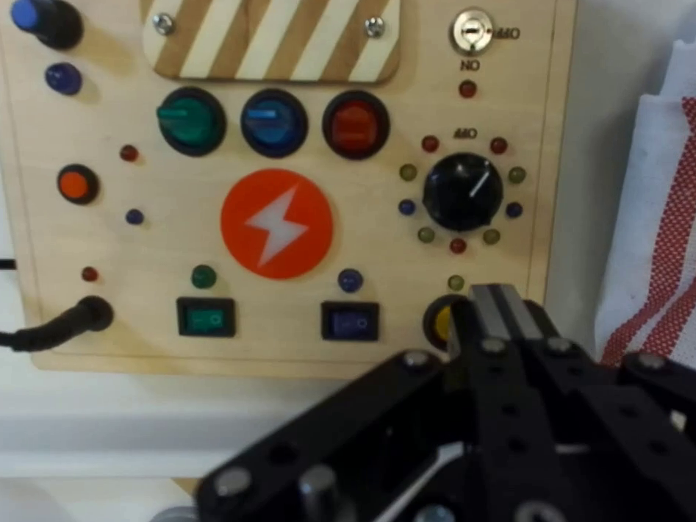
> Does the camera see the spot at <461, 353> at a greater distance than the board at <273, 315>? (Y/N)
N.
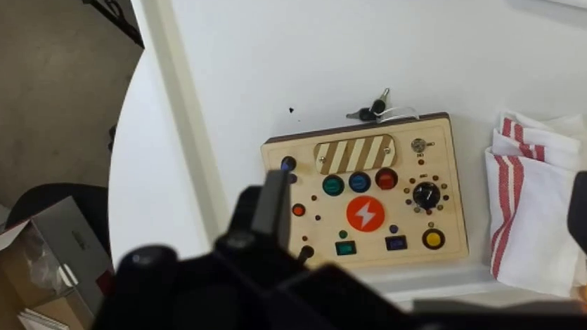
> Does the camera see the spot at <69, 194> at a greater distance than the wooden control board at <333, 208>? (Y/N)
Y.
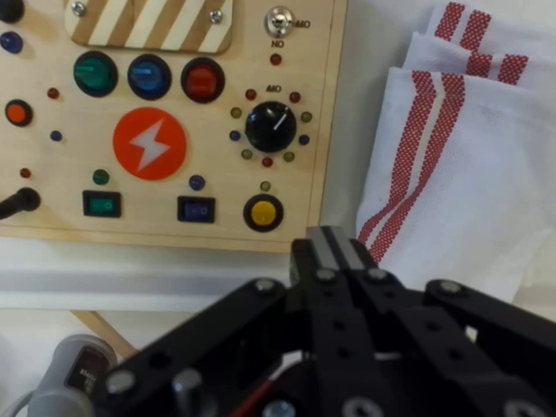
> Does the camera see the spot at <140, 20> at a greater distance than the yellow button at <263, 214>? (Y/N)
N.
